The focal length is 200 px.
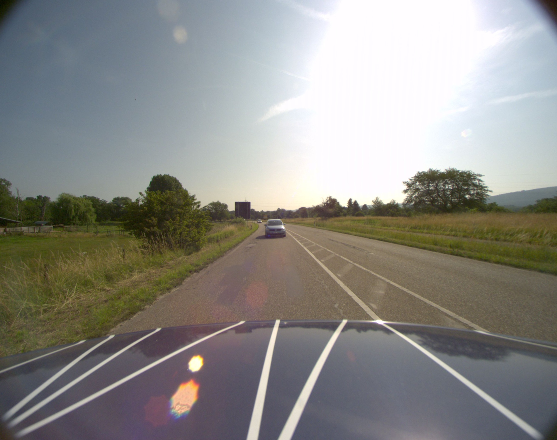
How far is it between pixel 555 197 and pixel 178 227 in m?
95.6

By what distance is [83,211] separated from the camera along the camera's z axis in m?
76.0

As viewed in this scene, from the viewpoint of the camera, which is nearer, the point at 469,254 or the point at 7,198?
the point at 469,254

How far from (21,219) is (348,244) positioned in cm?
8566

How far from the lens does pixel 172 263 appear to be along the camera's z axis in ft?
27.4

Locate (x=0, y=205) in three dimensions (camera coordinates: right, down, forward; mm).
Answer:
(-71780, -3838, 50928)

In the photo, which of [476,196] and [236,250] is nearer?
[236,250]

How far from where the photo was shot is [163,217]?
11.1 metres

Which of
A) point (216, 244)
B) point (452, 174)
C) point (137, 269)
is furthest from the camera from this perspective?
point (452, 174)

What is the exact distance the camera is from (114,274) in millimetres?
5846

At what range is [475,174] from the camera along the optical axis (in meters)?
55.5

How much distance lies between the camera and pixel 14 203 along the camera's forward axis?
54.0 m

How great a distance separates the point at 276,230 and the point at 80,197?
9910 cm

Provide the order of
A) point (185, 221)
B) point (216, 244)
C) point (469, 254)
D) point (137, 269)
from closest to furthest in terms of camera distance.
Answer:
point (137, 269) < point (469, 254) < point (185, 221) < point (216, 244)

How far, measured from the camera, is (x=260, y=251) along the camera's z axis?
10.6 m

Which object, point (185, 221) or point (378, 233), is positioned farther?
point (378, 233)

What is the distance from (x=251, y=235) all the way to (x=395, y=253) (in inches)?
579

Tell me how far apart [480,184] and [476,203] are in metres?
6.23

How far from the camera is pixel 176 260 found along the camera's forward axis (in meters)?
8.81

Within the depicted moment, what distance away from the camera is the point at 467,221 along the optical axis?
17.8 meters

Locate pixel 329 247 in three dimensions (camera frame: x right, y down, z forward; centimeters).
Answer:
(277, 149, 1084)

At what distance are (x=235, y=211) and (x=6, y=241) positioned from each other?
37.0m

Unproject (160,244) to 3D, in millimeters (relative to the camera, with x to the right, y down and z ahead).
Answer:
(-5810, 1205, 9653)
